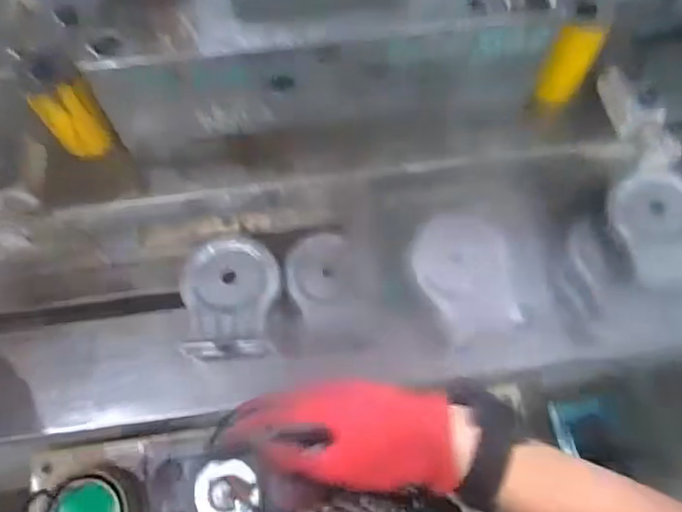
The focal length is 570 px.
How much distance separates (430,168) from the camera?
56.8cm

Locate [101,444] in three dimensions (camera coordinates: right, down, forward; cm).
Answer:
(-25.9, 20.3, 60.8)

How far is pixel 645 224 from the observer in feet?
1.938

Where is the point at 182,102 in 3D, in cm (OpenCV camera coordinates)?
(-13.2, -12.8, 47.1)

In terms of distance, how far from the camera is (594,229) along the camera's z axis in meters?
0.598

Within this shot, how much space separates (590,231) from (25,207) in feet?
1.818

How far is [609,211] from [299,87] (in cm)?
34.7

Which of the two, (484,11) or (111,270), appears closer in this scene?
(484,11)

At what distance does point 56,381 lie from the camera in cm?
59.1

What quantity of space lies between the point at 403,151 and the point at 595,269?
0.242 meters

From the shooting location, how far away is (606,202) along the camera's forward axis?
0.592 m

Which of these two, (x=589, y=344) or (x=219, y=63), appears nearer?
(x=219, y=63)

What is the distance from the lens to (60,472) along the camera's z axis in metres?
0.614

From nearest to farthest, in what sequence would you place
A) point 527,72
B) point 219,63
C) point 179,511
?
1. point 219,63
2. point 527,72
3. point 179,511

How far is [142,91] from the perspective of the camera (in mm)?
452

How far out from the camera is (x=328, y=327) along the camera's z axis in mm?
605

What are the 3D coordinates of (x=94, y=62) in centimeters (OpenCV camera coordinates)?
(-18.5, -14.5, 42.2)

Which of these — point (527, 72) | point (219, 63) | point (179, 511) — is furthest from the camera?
point (179, 511)

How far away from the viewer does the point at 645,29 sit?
81.7cm

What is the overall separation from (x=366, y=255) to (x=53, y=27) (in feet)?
1.231

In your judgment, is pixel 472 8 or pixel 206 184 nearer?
pixel 472 8

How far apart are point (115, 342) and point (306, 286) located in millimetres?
220

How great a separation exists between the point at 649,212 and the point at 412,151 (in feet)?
0.830
